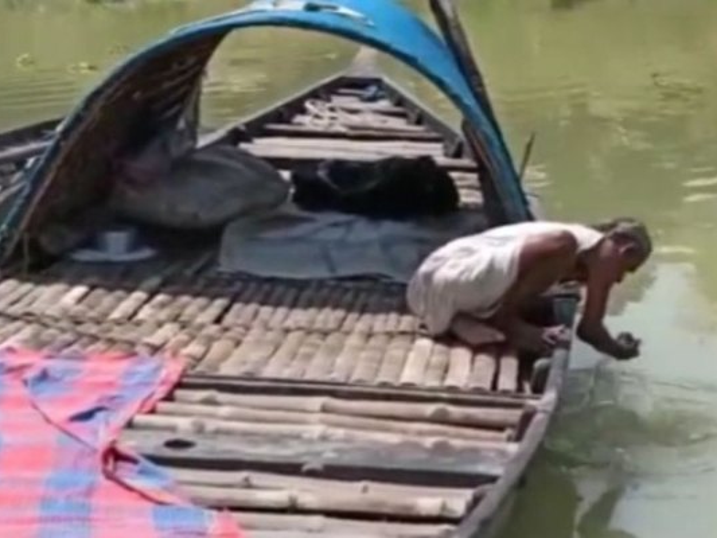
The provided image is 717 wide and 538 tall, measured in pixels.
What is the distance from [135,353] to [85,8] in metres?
15.2

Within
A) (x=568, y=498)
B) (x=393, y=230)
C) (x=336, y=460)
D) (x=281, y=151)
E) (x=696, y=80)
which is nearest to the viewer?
(x=336, y=460)

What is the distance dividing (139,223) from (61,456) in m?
2.55

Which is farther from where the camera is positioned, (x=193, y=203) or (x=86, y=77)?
(x=86, y=77)

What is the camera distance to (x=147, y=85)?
676cm

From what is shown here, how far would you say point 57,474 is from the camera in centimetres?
407

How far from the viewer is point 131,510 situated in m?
3.87

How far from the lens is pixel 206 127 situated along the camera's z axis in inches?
445

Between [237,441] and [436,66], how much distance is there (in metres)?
2.05

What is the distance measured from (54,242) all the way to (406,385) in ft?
6.49

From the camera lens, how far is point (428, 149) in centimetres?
842

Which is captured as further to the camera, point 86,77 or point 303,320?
point 86,77

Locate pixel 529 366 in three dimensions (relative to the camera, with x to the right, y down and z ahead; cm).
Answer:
(51, 29, 512)

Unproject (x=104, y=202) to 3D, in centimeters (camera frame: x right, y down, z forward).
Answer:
(-100, -26, 672)

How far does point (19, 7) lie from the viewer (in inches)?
782

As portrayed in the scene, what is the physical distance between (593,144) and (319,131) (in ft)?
9.09

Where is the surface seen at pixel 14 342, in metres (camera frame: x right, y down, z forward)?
(-1.05, 0.22, 5.25)

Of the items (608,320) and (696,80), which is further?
(696,80)

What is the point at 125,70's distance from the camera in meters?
5.99

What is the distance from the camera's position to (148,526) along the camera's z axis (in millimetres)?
3793

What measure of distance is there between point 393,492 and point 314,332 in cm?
149

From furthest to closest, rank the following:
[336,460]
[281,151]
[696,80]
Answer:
[696,80] → [281,151] → [336,460]

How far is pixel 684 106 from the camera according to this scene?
40.7 ft
